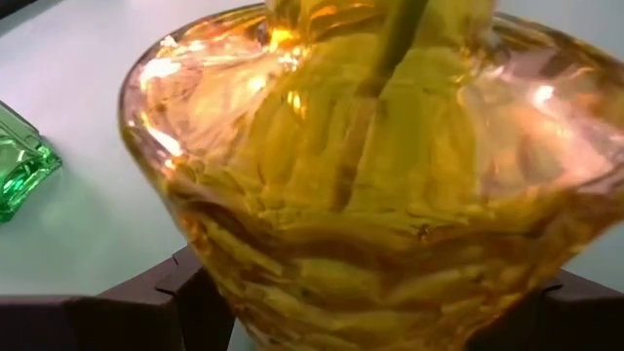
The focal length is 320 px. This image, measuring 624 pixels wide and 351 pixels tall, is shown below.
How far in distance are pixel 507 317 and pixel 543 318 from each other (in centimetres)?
1.0

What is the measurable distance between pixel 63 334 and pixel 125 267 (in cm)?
7.9

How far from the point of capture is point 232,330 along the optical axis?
0.297ft

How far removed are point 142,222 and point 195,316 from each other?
2.51 inches

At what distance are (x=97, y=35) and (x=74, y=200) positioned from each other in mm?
134

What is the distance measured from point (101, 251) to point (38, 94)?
11.8 centimetres

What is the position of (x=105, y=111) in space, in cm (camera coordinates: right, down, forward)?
(-10.3, -3.3, 15.5)

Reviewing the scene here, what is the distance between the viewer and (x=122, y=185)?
0.127 m

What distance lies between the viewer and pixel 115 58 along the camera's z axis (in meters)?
0.184

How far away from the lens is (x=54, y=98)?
0.540ft

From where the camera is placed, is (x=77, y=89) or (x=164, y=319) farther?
(x=77, y=89)

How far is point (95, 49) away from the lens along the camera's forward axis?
7.53 inches

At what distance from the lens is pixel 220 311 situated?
0.080m

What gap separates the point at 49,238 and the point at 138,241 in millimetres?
36

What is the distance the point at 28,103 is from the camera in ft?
0.538

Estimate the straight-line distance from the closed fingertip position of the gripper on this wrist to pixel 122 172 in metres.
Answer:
0.095

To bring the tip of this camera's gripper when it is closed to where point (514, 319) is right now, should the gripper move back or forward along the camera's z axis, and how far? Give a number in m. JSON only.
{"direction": "back", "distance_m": 0.041}

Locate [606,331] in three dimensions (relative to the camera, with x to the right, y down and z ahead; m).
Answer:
(0.046, 0.024, 0.050)

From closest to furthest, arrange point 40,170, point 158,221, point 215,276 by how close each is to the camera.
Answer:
point 215,276 → point 158,221 → point 40,170

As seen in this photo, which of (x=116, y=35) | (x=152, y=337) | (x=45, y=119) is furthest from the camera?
(x=116, y=35)

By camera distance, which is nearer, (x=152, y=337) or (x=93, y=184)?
(x=152, y=337)

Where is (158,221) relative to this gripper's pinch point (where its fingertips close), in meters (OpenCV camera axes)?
(-0.067, -0.003, 0.005)

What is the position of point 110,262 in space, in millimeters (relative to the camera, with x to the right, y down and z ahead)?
(-69, 29, 106)

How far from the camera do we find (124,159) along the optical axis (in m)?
0.136

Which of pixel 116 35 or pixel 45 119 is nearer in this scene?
pixel 45 119

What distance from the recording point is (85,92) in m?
0.166

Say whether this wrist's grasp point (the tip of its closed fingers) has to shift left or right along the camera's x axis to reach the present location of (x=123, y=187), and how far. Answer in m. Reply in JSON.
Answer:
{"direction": "left", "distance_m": 0.087}
